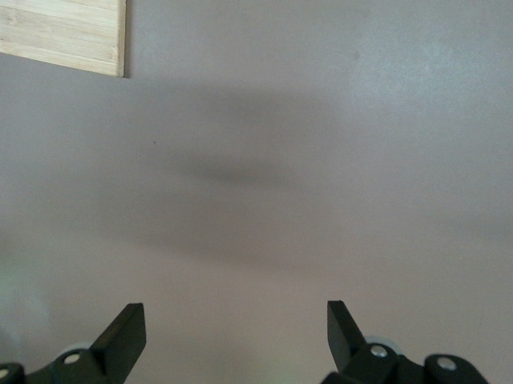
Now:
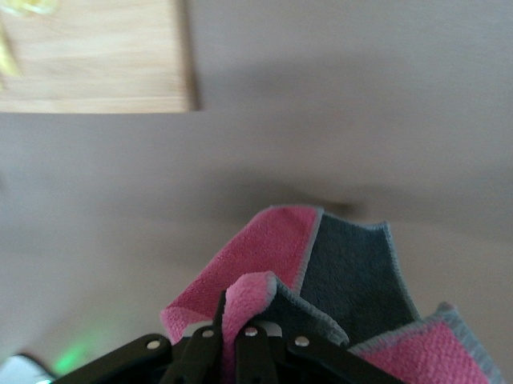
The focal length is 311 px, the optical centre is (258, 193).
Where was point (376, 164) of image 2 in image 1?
[243, 139]
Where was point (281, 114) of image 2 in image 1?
[186, 92]
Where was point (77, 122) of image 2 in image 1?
[19, 65]
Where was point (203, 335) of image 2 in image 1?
on the gripper
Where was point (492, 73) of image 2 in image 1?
[310, 92]
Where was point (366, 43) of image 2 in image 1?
[244, 57]
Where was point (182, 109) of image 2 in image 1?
[114, 73]
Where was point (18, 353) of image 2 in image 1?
out of view
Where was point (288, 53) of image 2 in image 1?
[195, 51]
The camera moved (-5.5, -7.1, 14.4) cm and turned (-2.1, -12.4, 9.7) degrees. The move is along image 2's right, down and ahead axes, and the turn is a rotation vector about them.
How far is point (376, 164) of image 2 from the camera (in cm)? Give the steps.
In image 1: (243, 139)
Lens distortion: small
Corrected for the turn = (243, 139) rotated by (2.1, 12.4, -9.7) degrees = (301, 124)
Shift in x = 301 - 376 = -75 px
Pixels from centre = 301 - 258 = 43 px
Depth = (focal length * move right - pixels from centre * move ahead) / shift = (311 * (-5.5) - 43 * 14.4) / (-75) = (-1710.5 - 619.2) / (-75) = -2329.7 / (-75) = 31.1 cm
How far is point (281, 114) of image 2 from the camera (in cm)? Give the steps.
In image 1: (186, 92)
Lens distortion: small
Corrected for the turn = (186, 92) rotated by (2.1, 12.4, -9.7) degrees = (237, 90)
Shift in x = 237 - 281 = -44 px
Pixels from centre = 237 - 258 = -21 px
Depth = (focal length * move right - pixels from centre * move ahead) / shift = (311 * (-5.5) - (-21) * 14.4) / (-44) = (-1710.5 - (-302.4)) / (-44) = -1408.1 / (-44) = 32.0 cm
